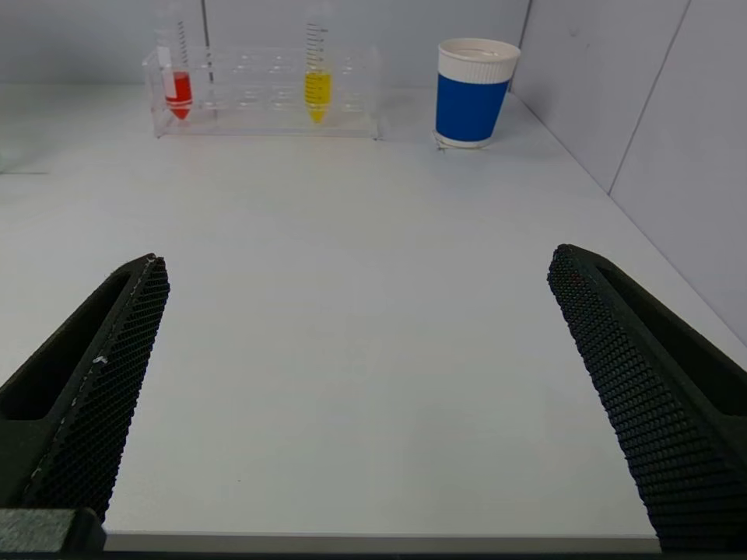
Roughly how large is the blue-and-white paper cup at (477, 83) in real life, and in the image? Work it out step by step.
Actual size ~ 11.0 cm
Edges: (475, 147), (480, 39)
Apparent size = sqrt((480 - 475)**2 + (147 - 39)**2) = 108 px
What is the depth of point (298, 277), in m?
0.353
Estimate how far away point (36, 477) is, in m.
0.069
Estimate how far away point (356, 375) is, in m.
0.283
